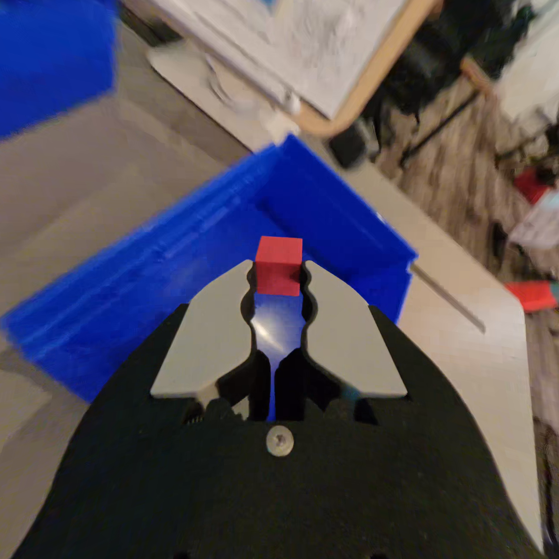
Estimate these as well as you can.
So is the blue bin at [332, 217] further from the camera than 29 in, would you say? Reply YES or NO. NO.
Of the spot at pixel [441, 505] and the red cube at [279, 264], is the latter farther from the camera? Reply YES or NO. YES.
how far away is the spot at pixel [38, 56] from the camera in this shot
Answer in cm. Around 20.8 cm.
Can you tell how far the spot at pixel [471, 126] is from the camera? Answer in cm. Around 339.6 cm.
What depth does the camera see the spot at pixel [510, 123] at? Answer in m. Around 4.429 m.
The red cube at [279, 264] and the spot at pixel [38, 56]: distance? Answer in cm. Around 29.6 cm.
